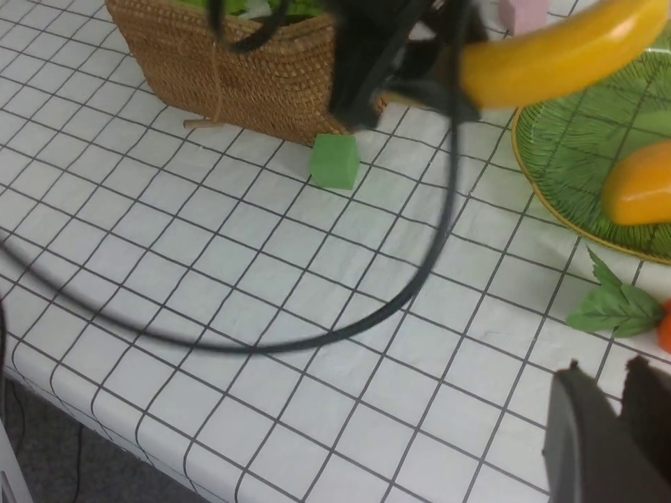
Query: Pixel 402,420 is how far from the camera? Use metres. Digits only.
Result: 0.45
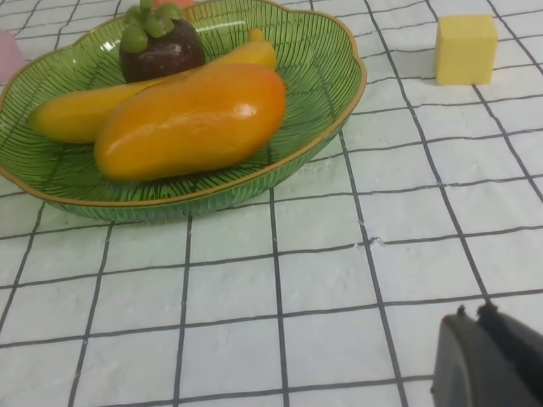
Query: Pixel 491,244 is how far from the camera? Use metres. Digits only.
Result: 0.29
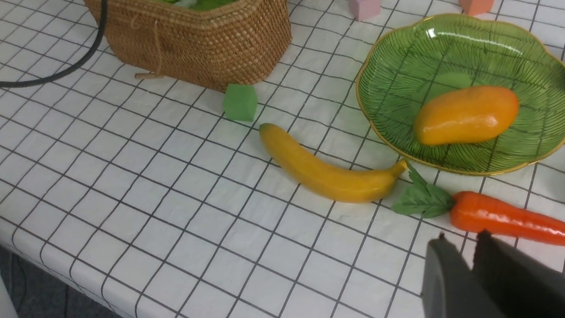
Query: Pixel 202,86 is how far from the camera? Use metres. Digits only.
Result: 0.62
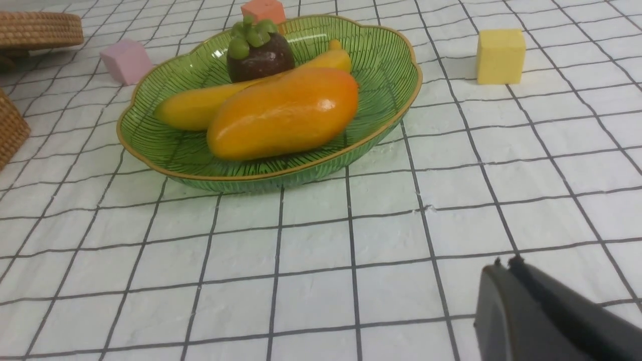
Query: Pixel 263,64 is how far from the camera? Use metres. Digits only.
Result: 0.40
